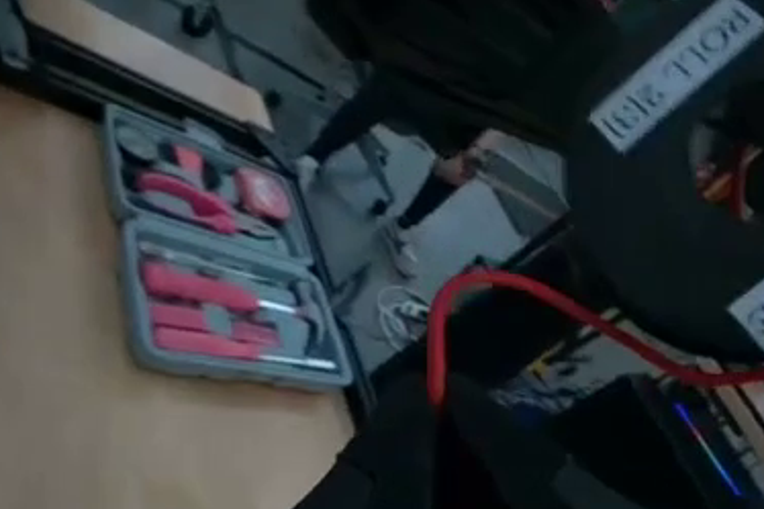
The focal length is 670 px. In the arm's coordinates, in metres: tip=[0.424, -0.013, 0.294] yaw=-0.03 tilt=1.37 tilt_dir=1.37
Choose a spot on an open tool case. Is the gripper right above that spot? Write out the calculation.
Open tool case: pixel (221, 283)
Spot straight below the gripper: below the picture
Offset right in the picture ~ 0.056 m
Offset up in the picture ~ 0.359 m
Picture right, in the arm's axes = (cos(yaw), sin(yaw)) = (cos(-0.03), sin(-0.03)) = (1.000, -0.030)
Picture up, in the arm's axes = (-sin(yaw), cos(yaw)) = (0.030, 1.000)
Move = offset right * picture right + offset up * picture up = 0.056 * (1.000, -0.030) + 0.359 * (0.030, 1.000) = (0.067, 0.357) m
Goal = tip + move = (0.424, -0.013) + (0.067, 0.357) = (0.491, 0.344) m
Length of the move = sqrt(0.067**2 + 0.357**2) = 0.363 m
Lined up (within 0.02 m)? 0.363 >= 0.02, so no
